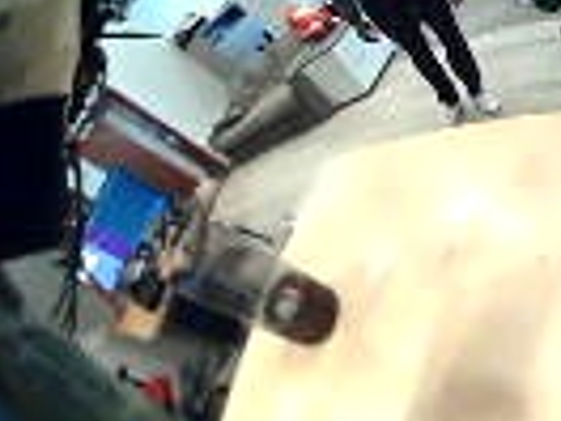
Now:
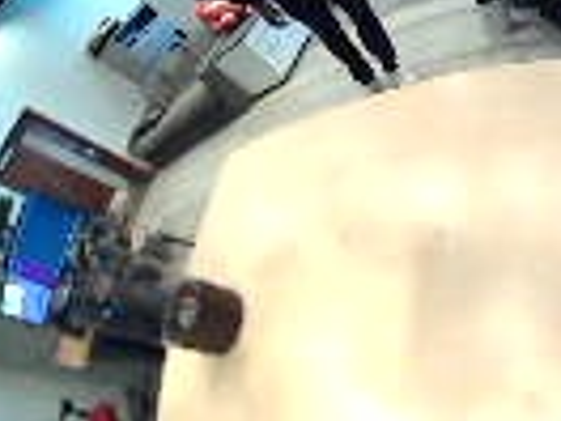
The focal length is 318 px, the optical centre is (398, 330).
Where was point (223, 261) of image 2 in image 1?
[311, 260]
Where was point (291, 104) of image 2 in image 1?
[372, 115]
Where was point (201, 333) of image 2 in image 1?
[301, 323]
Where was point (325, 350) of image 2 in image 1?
[421, 355]
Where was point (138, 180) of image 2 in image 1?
[216, 173]
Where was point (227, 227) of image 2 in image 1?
[319, 230]
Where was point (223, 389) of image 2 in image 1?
[308, 378]
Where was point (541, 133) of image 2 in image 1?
out of view
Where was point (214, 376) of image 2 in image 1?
[300, 365]
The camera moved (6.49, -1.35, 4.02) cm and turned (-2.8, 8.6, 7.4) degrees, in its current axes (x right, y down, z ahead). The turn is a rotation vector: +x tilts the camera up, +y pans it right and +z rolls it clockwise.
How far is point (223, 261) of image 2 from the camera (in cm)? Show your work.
Same point in image 1: (311, 260)
Lens distortion: too large to triangulate
Depth by eye: about 57.8 cm
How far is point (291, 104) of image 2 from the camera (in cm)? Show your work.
Same point in image 1: (372, 115)
Lens distortion: too large to triangulate
Depth by eye: about 199.4 cm
